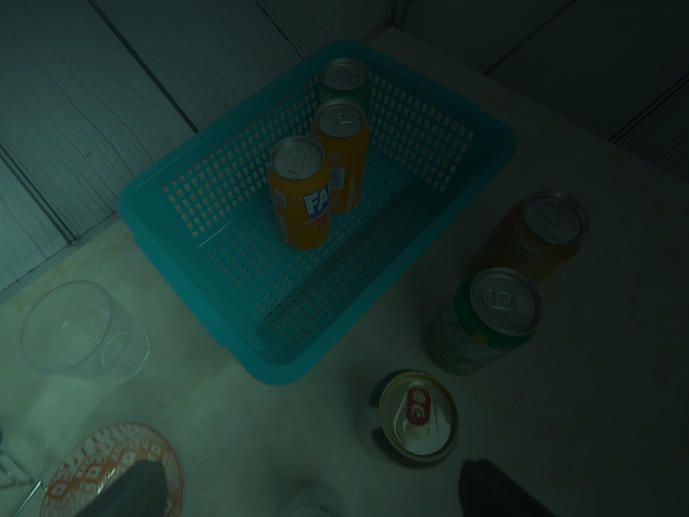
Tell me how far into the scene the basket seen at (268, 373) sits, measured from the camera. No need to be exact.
about 24 cm

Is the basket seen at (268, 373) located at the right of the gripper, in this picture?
no

